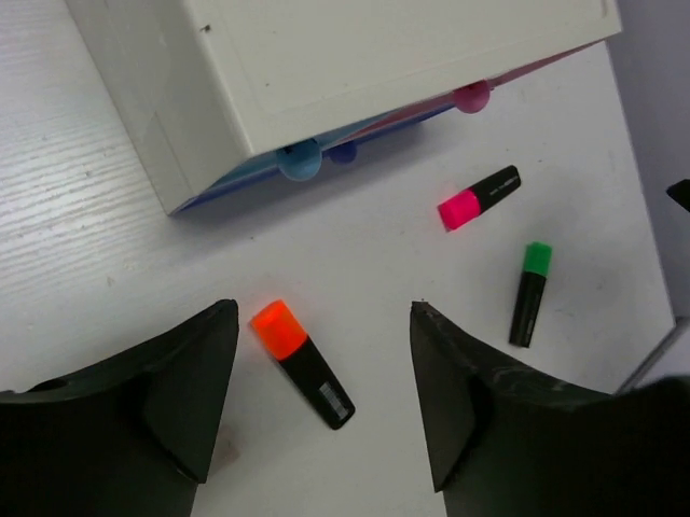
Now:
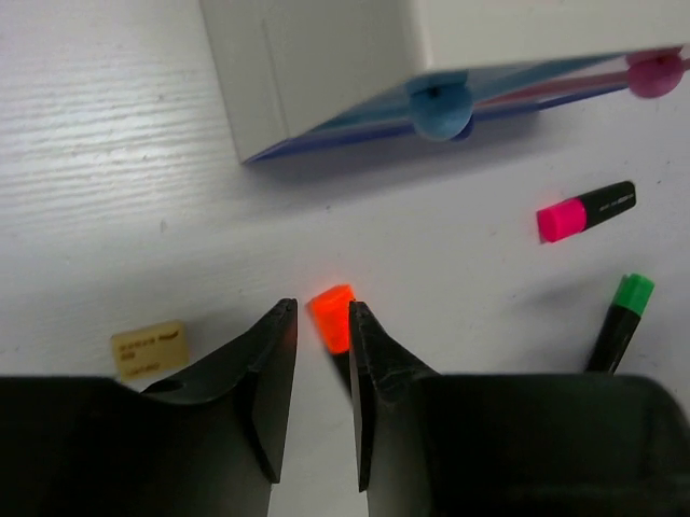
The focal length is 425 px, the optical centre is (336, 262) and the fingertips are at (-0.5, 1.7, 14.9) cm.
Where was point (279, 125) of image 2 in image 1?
[185, 187]
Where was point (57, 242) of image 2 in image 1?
[18, 312]
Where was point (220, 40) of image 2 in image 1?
[129, 120]
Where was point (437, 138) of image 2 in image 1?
[301, 179]
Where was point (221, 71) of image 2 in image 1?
[136, 143]
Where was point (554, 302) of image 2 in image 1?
[471, 278]
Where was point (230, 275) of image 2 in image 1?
[176, 311]
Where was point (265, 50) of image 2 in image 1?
[162, 132]
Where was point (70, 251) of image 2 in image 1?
[31, 317]
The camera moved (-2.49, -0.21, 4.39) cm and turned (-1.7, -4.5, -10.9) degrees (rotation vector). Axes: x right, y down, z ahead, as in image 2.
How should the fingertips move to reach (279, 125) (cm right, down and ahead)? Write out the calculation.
In image 1: (185, 187)
Lens distortion: small
Without the rotation = (185, 187) rotated by (1.7, 4.5, 10.9) degrees = (238, 152)
Shift in x = 238 − 279 = -41 px
Pixels from centre = 238 − 336 = -98 px
Depth = (focal length × move right − pixels from centre × move ahead) ÷ shift = (425 × (-2.49) − (-98) × 4.39) ÷ (-41) = (-1058.25 − (-430.22)) ÷ (-41) = -628.03 ÷ (-41) = 15.3 cm
Right of the camera = (x − centre x) × depth ÷ focal length = (279 − 336) × 15.3 ÷ 425 = -2.1 cm
Down from the camera = (y − centre y) × depth ÷ focal length = (125 − 262) × 15.3 ÷ 425 = -4.9 cm
From the fingertips = (right, down, depth) − fingertips = (-2.1, -4.9, 15.3) − (-0.5, 1.7, 14.9) = (-1.6, -6.6, 0.4) cm
Between the fingers? no
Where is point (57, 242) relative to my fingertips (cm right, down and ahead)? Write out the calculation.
In image 1: (18, 312)
Lens distortion: small
Without the rotation = (18, 312) rotated by (1.7, 4.5, 10.9) degrees = (65, 242)
Shift in x = 65 − 57 = 8 px, too small to triangulate
Depth by eye ≈ 19.2 cm
Right of the camera ≈ -12.8 cm
Down from the camera ≈ -0.9 cm
From the fingertips = (right, down, depth) − fingertips = (-12.8, -0.9, 19.2) − (-0.5, 1.7, 14.9) = (-12.3, -2.6, 4.3) cm
Between the fingers? no
